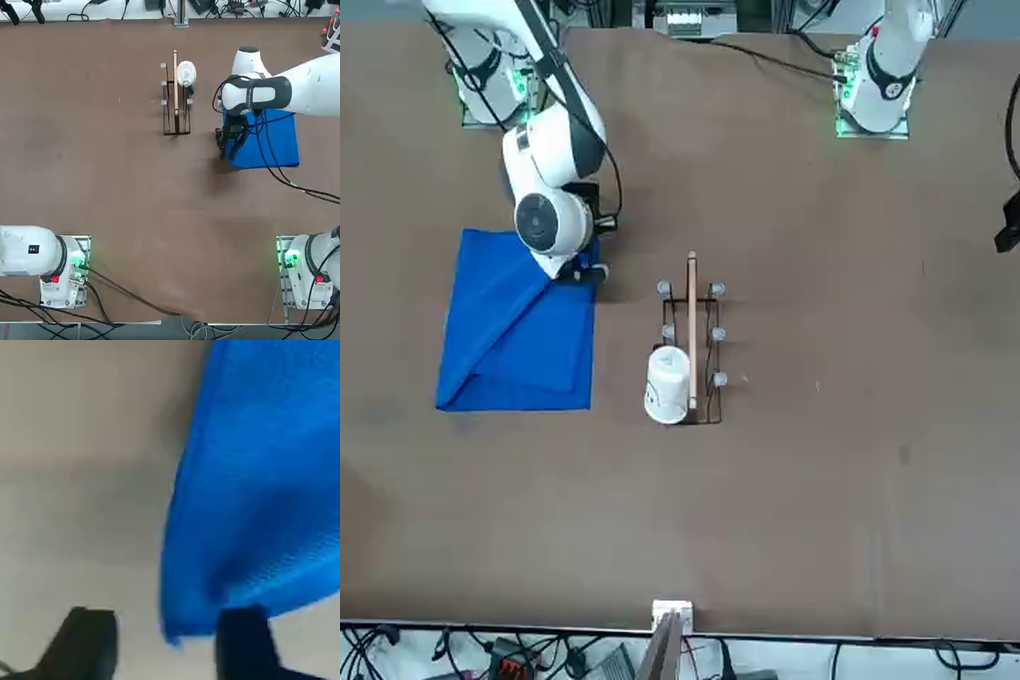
> Report the depth value at the point at [176, 512].
A: 44.6 cm
B: 21.3 cm
C: 10.2 cm
B
> Report the depth value at the point at [119, 415].
A: 19.0 cm
B: 11.2 cm
A
> Report the depth value at the point at [227, 463].
A: 7.2 cm
B: 11.8 cm
C: 19.3 cm
C
> Report the depth value at the point at [312, 419].
A: 17.5 cm
B: 11.6 cm
C: 39.9 cm
D: 26.4 cm
A
